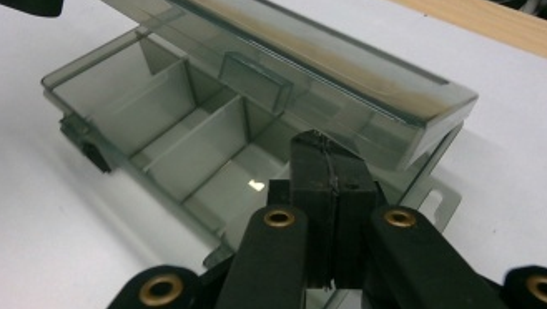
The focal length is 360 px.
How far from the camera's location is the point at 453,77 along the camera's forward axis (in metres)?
0.253

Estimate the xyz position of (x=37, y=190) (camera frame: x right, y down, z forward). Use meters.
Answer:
(-0.134, 0.020, 0.212)

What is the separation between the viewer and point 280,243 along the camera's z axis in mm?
63

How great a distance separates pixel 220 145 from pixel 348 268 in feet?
0.443

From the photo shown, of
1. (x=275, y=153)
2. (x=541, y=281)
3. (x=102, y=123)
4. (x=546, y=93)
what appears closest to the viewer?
(x=541, y=281)

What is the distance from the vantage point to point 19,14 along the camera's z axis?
1.069 ft

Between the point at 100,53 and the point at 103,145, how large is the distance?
2.78 inches

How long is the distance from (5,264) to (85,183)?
2.07 inches

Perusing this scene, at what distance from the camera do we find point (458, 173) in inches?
8.06

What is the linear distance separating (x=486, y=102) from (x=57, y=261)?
0.272m

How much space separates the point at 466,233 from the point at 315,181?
5.63 inches

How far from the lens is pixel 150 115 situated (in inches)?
8.51

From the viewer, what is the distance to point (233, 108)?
0.629 ft

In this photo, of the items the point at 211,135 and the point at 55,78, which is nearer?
the point at 211,135

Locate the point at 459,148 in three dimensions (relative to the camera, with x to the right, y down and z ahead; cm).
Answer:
(11.4, -0.4, 21.5)

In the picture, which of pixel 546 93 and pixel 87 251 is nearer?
pixel 87 251

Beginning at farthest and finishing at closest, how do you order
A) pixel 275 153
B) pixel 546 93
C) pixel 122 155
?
pixel 546 93 > pixel 275 153 > pixel 122 155

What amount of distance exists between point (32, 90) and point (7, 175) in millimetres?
75

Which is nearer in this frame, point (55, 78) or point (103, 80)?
point (55, 78)

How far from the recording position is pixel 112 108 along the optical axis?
0.194 meters

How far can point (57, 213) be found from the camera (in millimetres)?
202

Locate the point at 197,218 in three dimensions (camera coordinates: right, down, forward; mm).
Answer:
(-31, 26, 148)

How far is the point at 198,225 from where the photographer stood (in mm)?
145
